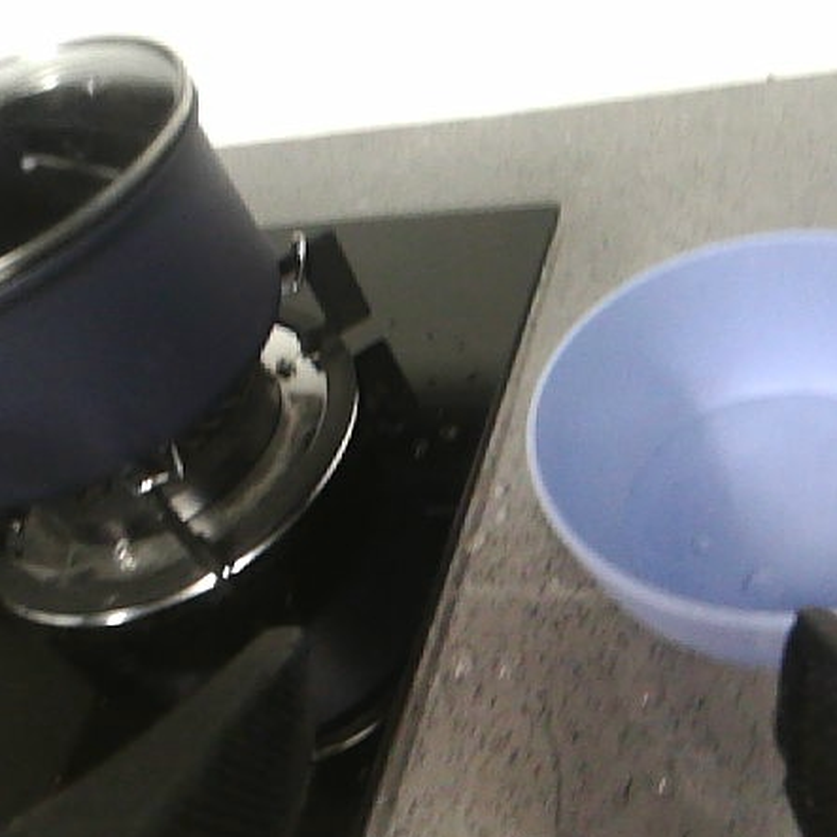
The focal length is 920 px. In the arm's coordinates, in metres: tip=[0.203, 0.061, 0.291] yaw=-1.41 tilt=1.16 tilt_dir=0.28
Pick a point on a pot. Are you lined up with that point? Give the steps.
Pot: pixel (91, 305)
Going straight down, the gripper lands: below the image
Gap right in the image: about -0.149 m
Gap up in the image: about 0.169 m
Image right, in the arm's axes = (cos(yaw), sin(yaw)) = (cos(-1.41), sin(-1.41)) = (0.160, -0.987)
Image up, in the arm's axes = (-sin(yaw), cos(yaw)) = (0.987, 0.160)
Move = gap right * image right + gap up * image up = -0.149 * (0.160, -0.987) + 0.169 * (0.987, 0.160) = (0.143, 0.174) m
New position = tip + move = (0.203, 0.061) + (0.143, 0.174) = (0.346, 0.235) m
Distance to move = sqrt(0.143^2 + 0.174^2) = 0.225 m
Lined up (within 0.02 m)? 0.225 >= 0.02, so no
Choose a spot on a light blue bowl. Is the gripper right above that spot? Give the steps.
Light blue bowl: pixel (798, 435)
Going straight down, the gripper lands: below the image
Gap right in the image: about 0.055 m
Gap up in the image: about 0.170 m
Image right, in the arm's axes = (cos(yaw), sin(yaw)) = (cos(-1.41), sin(-1.41)) = (0.160, -0.987)
Image up, in the arm's axes = (-sin(yaw), cos(yaw)) = (0.987, 0.160)
Move = gap right * image right + gap up * image up = 0.055 * (0.160, -0.987) + 0.170 * (0.987, 0.160) = (0.177, -0.027) m
New position = tip + move = (0.203, 0.061) + (0.177, -0.027) = (0.380, 0.034) m
Distance to move = sqrt(0.177^2 + (-0.027)^2) = 0.179 m
Lined up (within 0.02 m)? 0.179 >= 0.02, so no
